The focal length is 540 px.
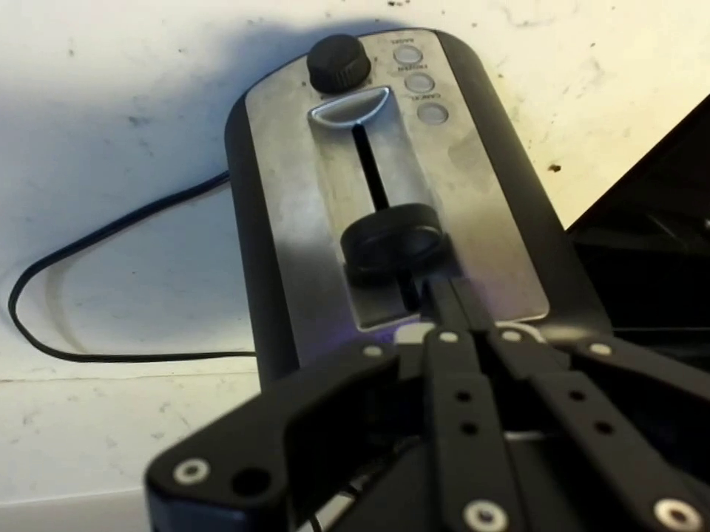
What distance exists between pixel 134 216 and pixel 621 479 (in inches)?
13.42

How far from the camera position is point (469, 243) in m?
0.196

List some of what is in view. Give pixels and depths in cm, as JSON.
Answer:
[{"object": "black knob", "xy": [393, 240], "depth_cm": 18.9}, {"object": "round black dial", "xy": [337, 63], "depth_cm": 23.1}]

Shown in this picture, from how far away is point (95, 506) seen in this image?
0.467 m

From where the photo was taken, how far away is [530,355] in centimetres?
11.9

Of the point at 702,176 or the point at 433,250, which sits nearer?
the point at 433,250

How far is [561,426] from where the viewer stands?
0.296 feet

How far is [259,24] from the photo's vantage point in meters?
0.268

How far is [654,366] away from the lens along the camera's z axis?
11.3cm

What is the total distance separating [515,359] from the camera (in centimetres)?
11.8

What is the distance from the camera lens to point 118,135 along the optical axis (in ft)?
0.996

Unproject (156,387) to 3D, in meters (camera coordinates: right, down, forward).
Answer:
(-0.201, 0.123, 0.548)

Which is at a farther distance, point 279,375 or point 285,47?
point 285,47

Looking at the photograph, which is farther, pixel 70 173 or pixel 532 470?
pixel 70 173

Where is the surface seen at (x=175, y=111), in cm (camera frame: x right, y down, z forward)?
(-9.9, -8.5, 29.9)

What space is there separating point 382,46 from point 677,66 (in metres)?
0.223

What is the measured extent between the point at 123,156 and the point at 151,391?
0.304m

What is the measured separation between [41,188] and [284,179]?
0.180m
